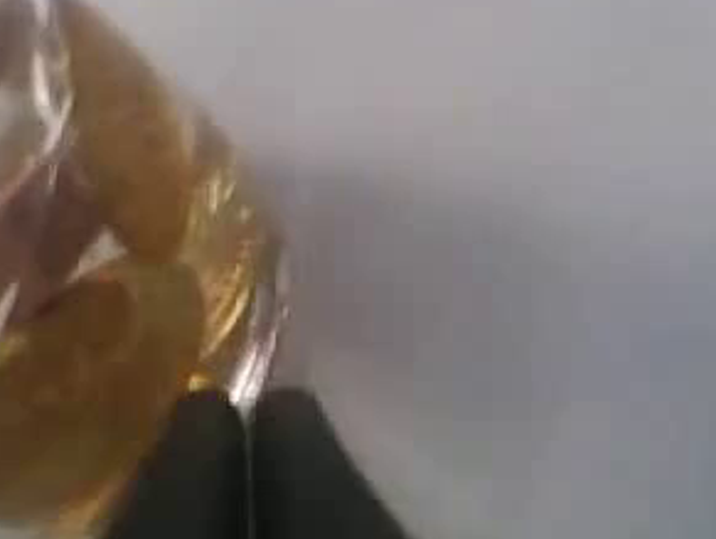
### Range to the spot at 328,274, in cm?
20.1cm

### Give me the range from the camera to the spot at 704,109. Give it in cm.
17.8cm

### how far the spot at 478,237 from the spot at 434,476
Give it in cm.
3.7cm

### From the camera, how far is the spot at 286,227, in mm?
209mm

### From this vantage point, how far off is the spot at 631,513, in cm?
16.6cm

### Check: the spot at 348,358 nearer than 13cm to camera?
no

